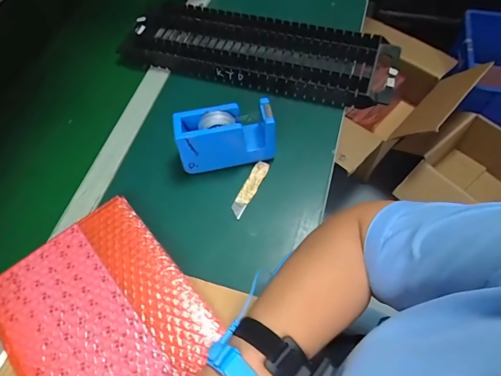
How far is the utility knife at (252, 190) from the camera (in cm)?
49.8
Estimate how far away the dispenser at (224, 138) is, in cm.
48.6
